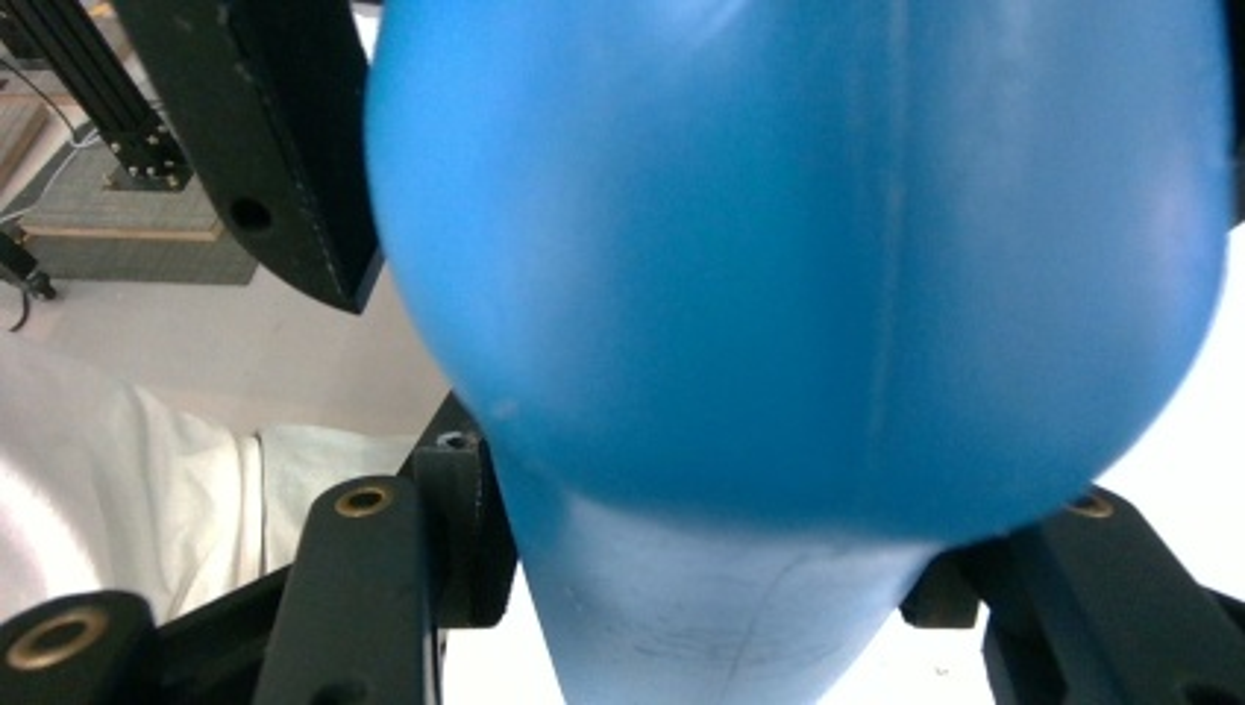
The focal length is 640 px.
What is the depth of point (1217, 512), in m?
0.303
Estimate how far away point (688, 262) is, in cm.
4.1
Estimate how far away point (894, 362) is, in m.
0.043
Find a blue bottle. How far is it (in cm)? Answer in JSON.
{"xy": [806, 239], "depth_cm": 4.0}
